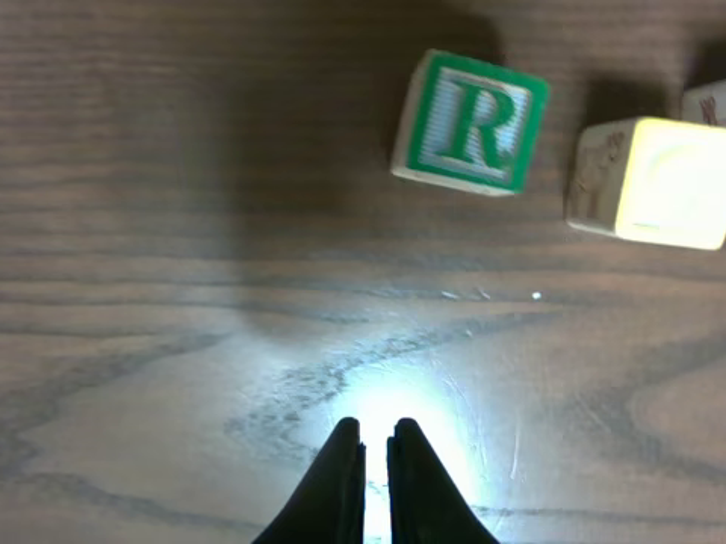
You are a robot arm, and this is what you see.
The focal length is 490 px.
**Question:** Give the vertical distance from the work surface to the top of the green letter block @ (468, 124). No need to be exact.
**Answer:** Its top is 30 mm up.

